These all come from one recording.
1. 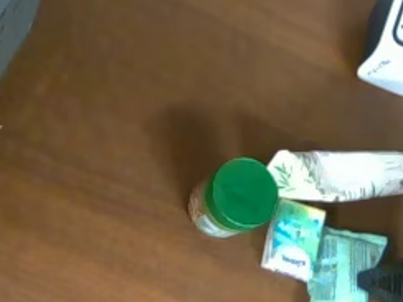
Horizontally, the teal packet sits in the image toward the right.
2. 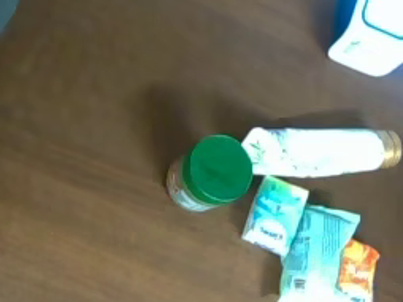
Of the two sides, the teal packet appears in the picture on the right.
